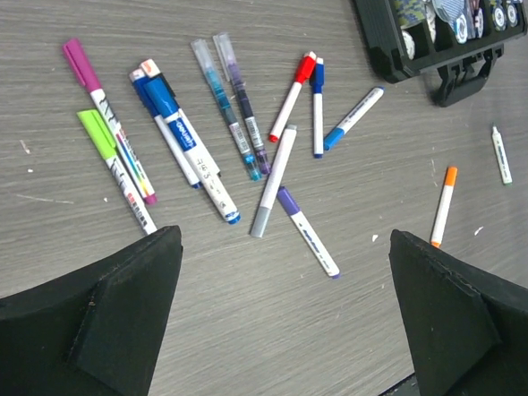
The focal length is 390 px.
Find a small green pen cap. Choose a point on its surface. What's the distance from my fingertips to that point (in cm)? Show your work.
Where the fingertips would meet: at (284, 234), depth ≈ 14.9 cm
Small green pen cap: at (91, 120), depth ≈ 29.8 cm
Ahead = object depth − fingertip depth = 29.8 − 14.9 = 14.9 cm
Right of the fingertips ≈ -15.2 cm
Down from the fingertips ≈ -7.0 cm
Straight-line distance = √(ahead² + right² + down²) = √(14.9² + (-15.2)² + (-7.0)²) = 22.4 cm
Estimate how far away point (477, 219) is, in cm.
60.9
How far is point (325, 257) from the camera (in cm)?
42.3
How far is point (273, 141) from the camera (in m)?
0.395
